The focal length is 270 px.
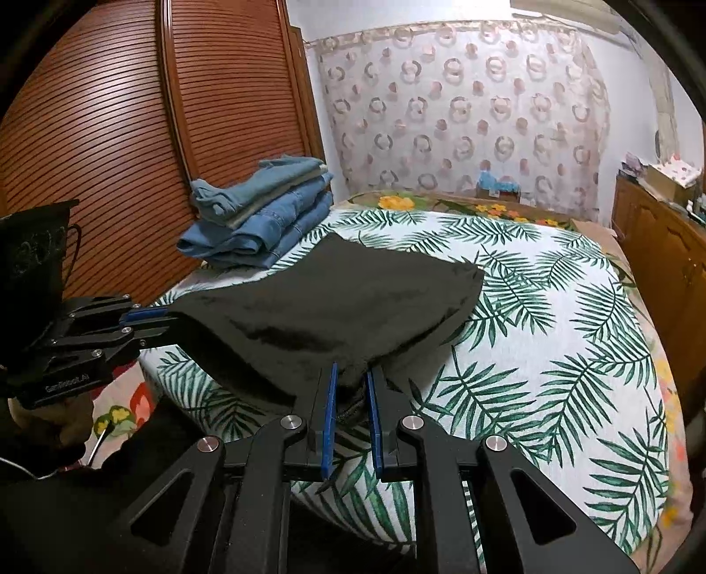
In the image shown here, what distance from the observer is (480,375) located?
0.203 metres

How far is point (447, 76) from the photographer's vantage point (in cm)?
136.9

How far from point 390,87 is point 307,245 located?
6.341 feet

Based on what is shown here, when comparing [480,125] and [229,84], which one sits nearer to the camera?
[229,84]

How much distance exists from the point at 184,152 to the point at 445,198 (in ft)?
4.119

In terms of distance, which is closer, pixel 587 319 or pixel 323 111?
pixel 587 319

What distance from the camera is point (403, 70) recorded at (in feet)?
4.838

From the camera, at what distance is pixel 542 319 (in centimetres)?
23.5

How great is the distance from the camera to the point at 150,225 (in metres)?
0.681

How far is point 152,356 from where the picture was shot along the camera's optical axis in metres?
0.277

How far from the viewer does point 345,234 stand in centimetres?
47.1

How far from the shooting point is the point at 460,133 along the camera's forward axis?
5.276 feet

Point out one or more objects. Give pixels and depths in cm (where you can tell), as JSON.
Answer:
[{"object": "bedsheet", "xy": [551, 335], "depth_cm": 21.6}, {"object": "pants", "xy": [335, 291]}, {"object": "slatted brown wooden wardrobe door", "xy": [102, 146]}]

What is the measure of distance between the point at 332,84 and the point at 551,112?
1.692m

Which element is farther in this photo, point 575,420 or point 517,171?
point 517,171

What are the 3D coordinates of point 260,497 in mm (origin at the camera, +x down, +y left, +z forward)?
(43, 20, 49)

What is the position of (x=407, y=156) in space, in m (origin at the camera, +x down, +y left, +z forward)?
(-1.133, -0.442, 1.911)

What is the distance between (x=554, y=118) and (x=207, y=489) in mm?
2197
